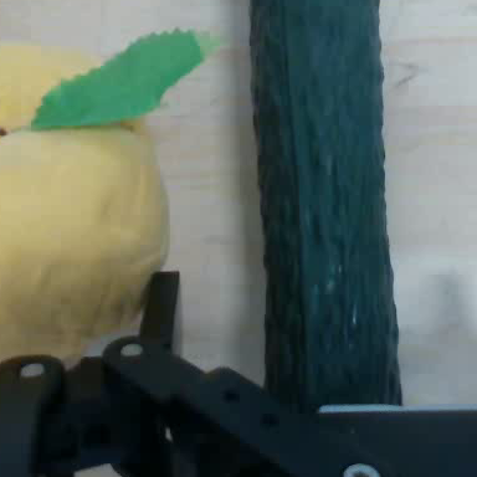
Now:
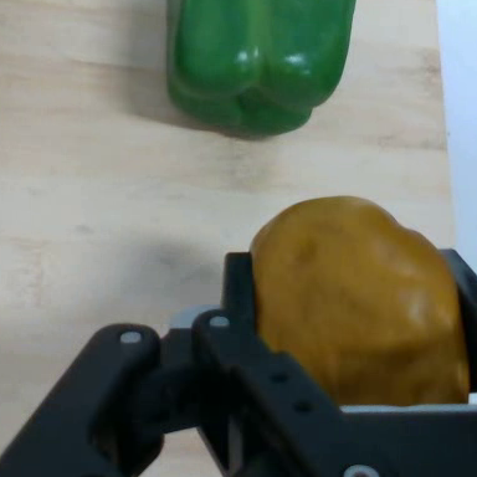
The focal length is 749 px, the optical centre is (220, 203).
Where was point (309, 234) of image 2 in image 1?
out of view
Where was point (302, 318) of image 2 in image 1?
out of view
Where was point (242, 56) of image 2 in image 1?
out of view
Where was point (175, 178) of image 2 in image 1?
out of view
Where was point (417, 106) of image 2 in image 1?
out of view
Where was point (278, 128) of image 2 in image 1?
out of view
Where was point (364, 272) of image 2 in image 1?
out of view
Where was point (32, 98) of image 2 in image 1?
out of view
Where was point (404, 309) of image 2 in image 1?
out of view
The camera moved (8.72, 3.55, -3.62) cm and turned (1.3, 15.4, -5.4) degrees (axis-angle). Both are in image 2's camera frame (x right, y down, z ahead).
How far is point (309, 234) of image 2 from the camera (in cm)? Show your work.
Match in image 1: out of view, so can't triangulate
Depth ≈ 17.4 cm
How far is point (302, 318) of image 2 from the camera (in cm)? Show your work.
Match in image 1: out of view, so can't triangulate
Depth ≈ 16.0 cm
